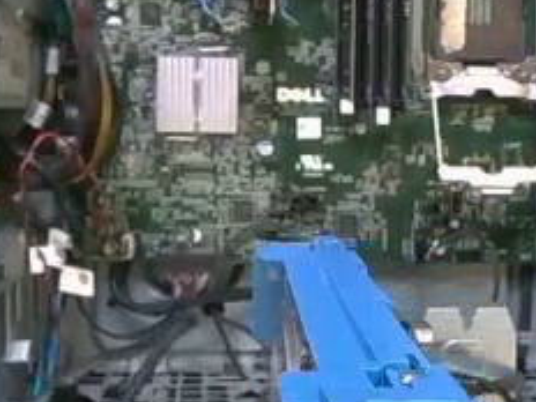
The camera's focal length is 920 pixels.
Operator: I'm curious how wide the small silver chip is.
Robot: 1.7 inches
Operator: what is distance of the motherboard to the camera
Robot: 19.9 inches
